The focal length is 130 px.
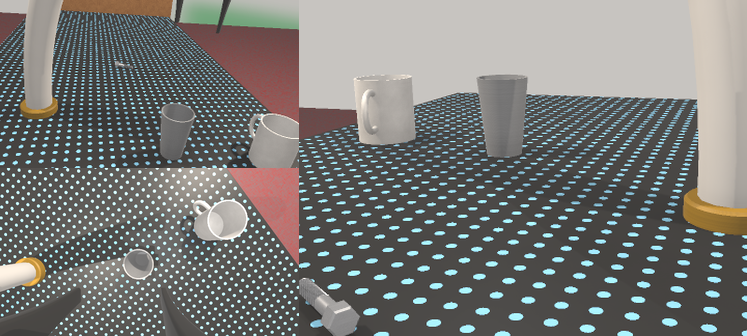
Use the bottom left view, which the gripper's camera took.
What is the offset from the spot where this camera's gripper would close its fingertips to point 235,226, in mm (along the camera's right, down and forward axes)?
(244, -105, 211)

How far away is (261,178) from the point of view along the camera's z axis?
1.113 metres

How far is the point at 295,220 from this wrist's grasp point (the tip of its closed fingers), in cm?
168.6

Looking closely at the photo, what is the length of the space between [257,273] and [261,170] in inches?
48.28

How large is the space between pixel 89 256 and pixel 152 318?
28.4 centimetres

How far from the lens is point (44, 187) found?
1.300 feet

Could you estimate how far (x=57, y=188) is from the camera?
39.5cm

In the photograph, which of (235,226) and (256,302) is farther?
(256,302)

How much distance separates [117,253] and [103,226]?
0.095 meters

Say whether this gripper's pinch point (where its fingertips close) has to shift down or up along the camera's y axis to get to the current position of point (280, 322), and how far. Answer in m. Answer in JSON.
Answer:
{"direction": "down", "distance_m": 0.182}

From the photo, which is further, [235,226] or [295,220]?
[295,220]

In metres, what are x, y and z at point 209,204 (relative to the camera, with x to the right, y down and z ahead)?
(0.180, -0.144, 0.384)

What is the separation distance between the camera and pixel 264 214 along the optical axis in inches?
44.57

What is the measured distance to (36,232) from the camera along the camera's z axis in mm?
407

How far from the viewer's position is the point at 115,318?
417mm

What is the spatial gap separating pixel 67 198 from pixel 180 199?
35.1cm

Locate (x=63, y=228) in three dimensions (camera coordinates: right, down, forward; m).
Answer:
(-0.270, -0.074, 0.403)

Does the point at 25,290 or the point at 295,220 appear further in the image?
the point at 295,220

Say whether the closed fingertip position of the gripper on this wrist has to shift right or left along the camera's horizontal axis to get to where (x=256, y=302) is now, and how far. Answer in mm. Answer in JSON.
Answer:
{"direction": "right", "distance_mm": 359}

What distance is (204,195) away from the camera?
1.256 feet

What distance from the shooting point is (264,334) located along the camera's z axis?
0.405 m

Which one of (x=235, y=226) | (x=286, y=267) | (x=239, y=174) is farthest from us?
(x=239, y=174)

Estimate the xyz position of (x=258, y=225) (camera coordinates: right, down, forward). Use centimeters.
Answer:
(32.8, -7.9, 38.4)

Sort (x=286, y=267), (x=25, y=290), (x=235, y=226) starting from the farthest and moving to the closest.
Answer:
(x=25, y=290)
(x=286, y=267)
(x=235, y=226)

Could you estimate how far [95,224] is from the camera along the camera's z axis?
1.309ft

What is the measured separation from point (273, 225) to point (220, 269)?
1.184 metres

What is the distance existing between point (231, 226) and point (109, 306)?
1.421 feet
